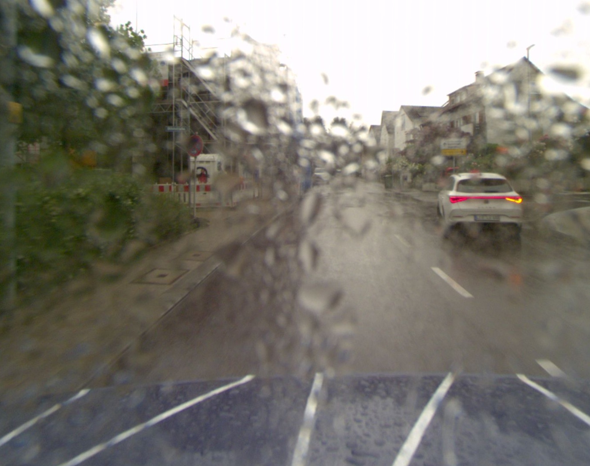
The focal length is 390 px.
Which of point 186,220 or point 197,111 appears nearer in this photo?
point 186,220

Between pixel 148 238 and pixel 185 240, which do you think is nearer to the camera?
pixel 148 238

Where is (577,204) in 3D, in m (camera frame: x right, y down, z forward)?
(16.33, -1.61, 21.50)

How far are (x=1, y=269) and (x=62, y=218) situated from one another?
1.09 metres

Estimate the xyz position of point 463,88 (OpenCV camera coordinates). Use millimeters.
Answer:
(16562, -14033, 35697)

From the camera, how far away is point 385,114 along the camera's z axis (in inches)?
2348

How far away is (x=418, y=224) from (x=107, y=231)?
840cm

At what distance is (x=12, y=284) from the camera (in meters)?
4.48

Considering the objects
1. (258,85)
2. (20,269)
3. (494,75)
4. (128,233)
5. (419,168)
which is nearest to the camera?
(20,269)

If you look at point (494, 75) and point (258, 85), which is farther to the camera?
point (494, 75)

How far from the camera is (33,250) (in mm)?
4638

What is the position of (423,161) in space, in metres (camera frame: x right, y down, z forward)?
(11.23, -6.18, 32.74)

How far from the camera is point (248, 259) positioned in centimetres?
769

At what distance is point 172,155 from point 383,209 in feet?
38.4

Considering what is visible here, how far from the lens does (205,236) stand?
1010cm

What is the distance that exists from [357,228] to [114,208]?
21.3ft

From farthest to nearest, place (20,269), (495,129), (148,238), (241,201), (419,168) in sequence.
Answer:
(495,129) > (419,168) > (241,201) > (148,238) > (20,269)

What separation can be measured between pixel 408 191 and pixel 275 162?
9.63 meters

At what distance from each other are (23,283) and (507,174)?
912 inches

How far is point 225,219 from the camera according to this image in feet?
44.4

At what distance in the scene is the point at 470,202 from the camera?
316 inches

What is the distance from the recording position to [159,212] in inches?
324

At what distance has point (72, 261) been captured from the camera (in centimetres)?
536
